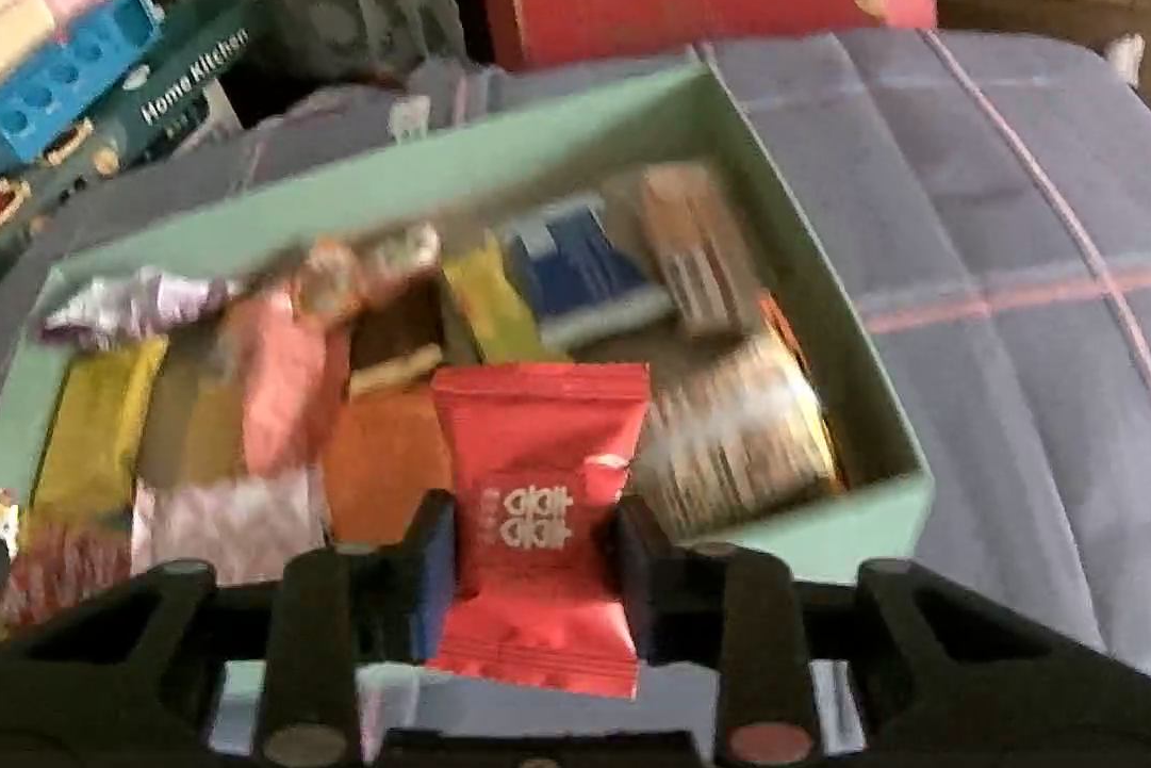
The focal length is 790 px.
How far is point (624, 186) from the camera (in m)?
0.366
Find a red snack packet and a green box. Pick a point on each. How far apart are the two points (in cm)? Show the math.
Red snack packet: at (543, 438), depth ≈ 15.2 cm
Green box: at (673, 116), depth ≈ 37.8 cm
Gap in the image plane ≈ 14.0 cm
Depth gap = 37.8 - 15.2 = 22.6 cm
Straight-line distance = √(gap in the image plane² + depth gap²) = √(14.0² + 22.6²) = 26.6 cm
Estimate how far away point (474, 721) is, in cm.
24.3
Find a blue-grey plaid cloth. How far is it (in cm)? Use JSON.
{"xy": [1129, 419], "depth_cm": 24.4}
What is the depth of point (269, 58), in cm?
109.0
